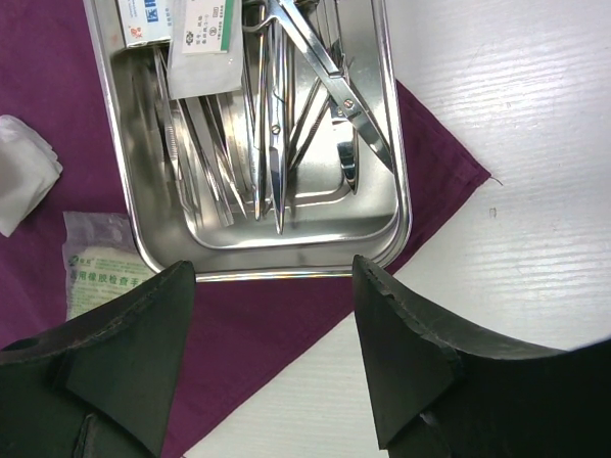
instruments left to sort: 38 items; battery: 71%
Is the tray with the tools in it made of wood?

No, the tray is shiny metal, not wood.

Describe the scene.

A shiny tray holding metal instruments, including scissors and tweezers-like tools, along with small packets, sits on a cloth over a pale surface. A clear packet with green printing and a crumpled white item lie to the left. Two black gripper fingers reach in from the bottom.

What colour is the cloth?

The cloth is a dark purple or maroon.

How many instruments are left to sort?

There are 38 items left to sort.

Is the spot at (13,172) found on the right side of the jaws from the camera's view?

Nope.

